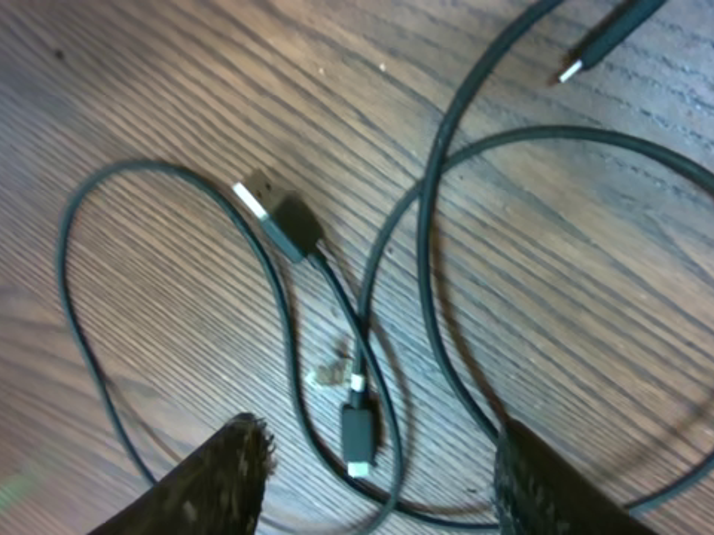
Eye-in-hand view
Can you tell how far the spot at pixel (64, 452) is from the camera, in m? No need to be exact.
0.25 m
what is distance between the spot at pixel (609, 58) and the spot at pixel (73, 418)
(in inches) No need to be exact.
10 in
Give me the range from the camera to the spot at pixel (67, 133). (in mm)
189 mm
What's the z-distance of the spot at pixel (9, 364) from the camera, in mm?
242 mm
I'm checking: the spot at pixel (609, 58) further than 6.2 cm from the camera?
yes
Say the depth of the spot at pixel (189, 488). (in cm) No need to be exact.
7 cm
